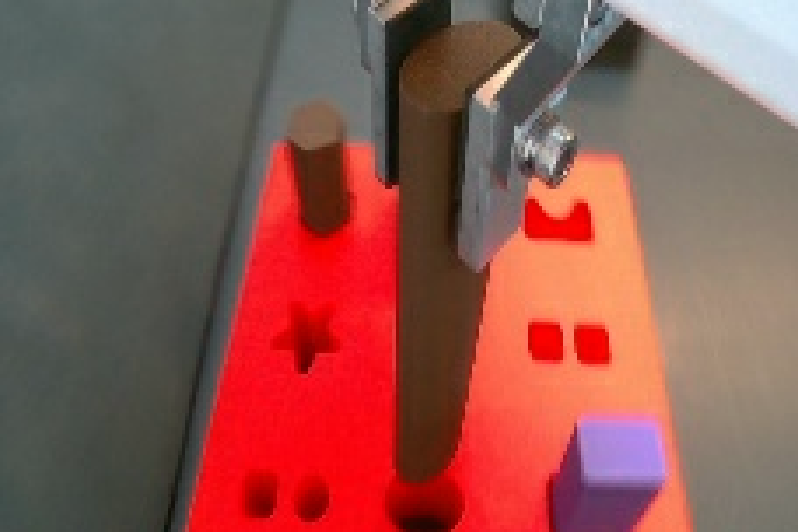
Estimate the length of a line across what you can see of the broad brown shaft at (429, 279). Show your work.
Actual size ≈ 15.6 cm
Edge pixels: (403, 476), (464, 25)
Apparent size = √((464 - 403)² + (476 - 25)²) = 455 px
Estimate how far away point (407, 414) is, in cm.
21.4
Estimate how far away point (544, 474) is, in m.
0.261
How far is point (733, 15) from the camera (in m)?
0.067
